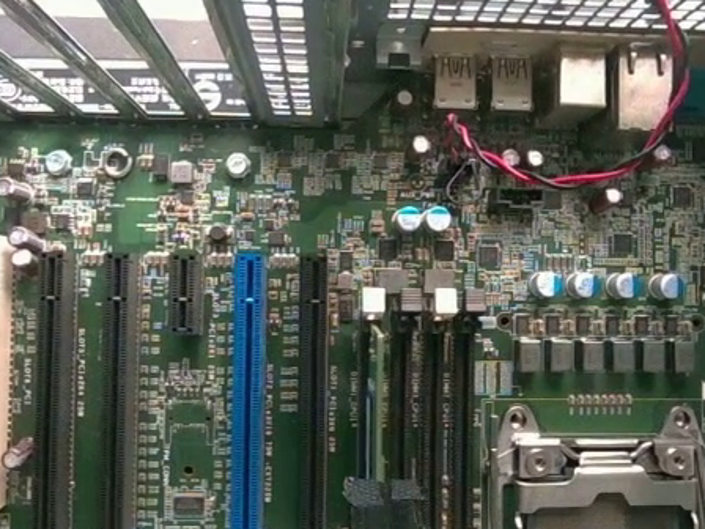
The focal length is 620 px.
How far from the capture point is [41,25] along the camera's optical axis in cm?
13.1

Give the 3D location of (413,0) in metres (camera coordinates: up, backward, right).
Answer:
(0.068, -0.160, 0.016)

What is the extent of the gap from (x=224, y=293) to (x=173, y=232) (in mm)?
26

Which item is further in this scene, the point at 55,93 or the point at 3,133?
the point at 3,133

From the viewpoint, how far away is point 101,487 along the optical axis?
0.20 metres

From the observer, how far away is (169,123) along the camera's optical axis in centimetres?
20.4

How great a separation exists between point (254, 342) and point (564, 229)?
0.11 m

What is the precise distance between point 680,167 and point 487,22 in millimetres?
92

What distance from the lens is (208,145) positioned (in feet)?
0.67

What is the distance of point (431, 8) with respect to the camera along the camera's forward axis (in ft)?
0.54

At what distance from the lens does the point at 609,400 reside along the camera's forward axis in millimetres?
207

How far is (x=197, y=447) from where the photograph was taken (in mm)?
200

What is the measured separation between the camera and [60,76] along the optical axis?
0.664ft

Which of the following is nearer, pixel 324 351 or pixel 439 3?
pixel 439 3

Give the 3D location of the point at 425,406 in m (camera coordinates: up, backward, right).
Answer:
(-0.046, -0.202, 0.024)

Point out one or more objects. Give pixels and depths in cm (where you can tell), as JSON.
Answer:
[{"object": "motherboard", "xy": [559, 219], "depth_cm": 20.9}, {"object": "CPU socket", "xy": [603, 488], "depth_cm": 19.8}, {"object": "red-black twisted wire", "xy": [672, 36]}]

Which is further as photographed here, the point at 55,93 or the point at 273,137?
the point at 273,137

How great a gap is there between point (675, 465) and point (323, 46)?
173mm
